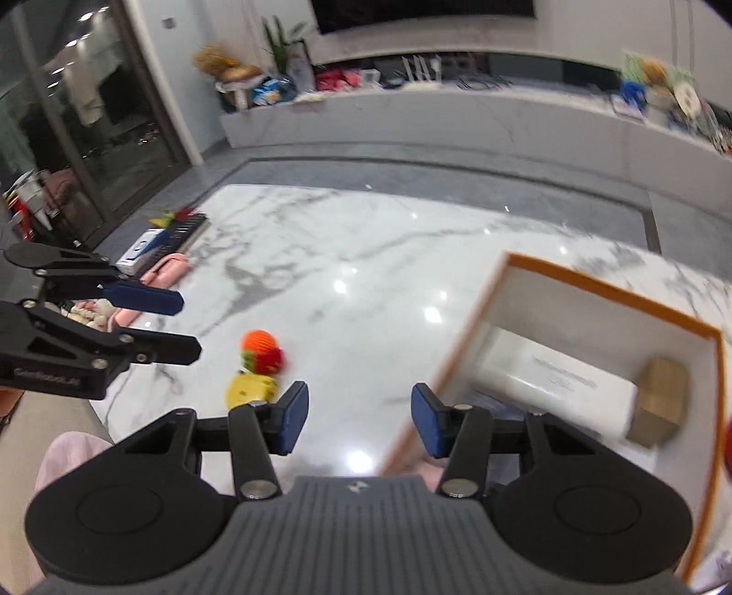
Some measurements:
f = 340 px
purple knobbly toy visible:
no
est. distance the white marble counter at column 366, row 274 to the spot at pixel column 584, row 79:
159.3 centimetres
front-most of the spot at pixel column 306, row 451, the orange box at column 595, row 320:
the orange box at column 595, row 320
